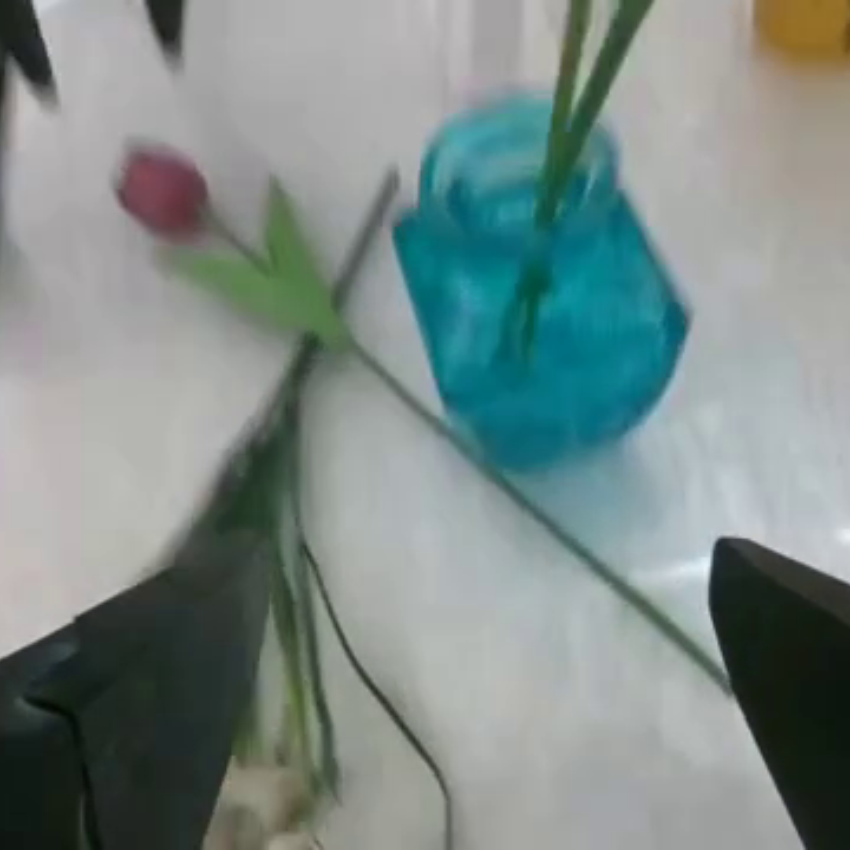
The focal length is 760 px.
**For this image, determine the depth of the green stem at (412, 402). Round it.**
about 0.30 m

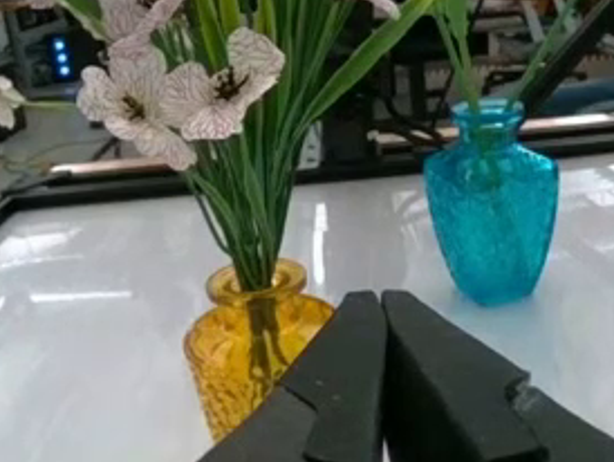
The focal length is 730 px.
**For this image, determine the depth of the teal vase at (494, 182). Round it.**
about 0.46 m

